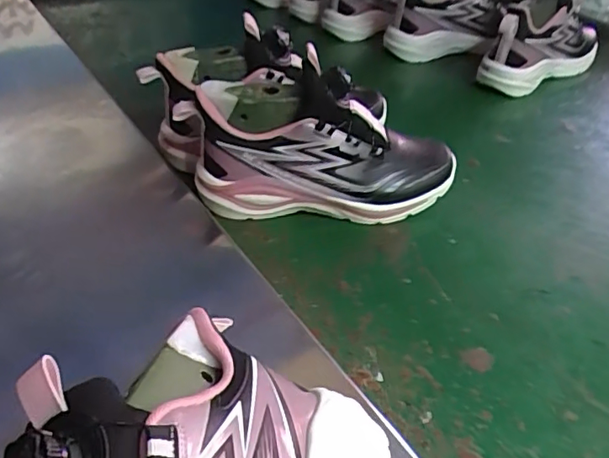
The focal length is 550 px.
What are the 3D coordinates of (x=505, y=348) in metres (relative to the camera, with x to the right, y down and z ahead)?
(0.155, 0.092, 0.424)

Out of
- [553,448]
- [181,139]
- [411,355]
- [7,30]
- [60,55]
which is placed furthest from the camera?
[7,30]

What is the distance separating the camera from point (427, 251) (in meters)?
0.51

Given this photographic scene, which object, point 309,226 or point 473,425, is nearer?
point 473,425

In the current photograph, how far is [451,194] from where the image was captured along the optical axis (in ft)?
1.82

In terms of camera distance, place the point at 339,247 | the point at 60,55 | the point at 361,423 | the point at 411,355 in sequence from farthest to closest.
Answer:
the point at 60,55, the point at 339,247, the point at 411,355, the point at 361,423

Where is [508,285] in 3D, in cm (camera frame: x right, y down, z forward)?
(17.3, 4.8, 46.7)

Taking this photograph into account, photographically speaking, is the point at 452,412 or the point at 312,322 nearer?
the point at 452,412

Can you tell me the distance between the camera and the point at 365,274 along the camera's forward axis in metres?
0.48

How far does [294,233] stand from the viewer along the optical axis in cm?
52.8

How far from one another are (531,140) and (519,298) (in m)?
0.27

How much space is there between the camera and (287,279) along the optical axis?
0.48 meters

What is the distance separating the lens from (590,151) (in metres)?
0.64

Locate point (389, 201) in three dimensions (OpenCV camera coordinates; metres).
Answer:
(0.081, -0.026, 0.518)

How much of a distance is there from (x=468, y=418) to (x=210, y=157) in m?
0.30

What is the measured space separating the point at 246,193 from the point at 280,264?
7.4 centimetres

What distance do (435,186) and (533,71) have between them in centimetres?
30.2

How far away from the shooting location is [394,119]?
727mm

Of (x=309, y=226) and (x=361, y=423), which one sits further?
(x=309, y=226)

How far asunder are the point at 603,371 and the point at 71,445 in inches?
14.94

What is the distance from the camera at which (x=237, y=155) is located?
49.0 cm

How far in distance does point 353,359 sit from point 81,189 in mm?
331

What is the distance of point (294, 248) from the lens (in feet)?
1.68
